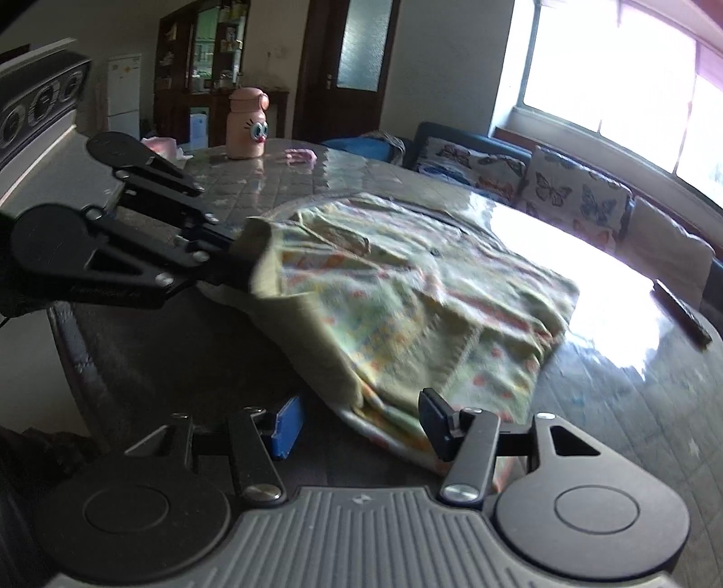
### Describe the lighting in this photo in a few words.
Bright window light, dim room

### distance from camera to the spot at 612,333?
about 29.9cm

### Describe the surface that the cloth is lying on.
The cloth is lying on a dark, shiny table with a tiled pattern.

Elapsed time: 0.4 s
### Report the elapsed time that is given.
The elapsed time given is 0.4 s.

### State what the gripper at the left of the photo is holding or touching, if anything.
The gripper at the left is at the edge of a pale, patterned cloth and appears to be gripping it.

### is the peach cartoon bottle at 246,125 closer than 20cm to the camera
Answer yes or no.
no

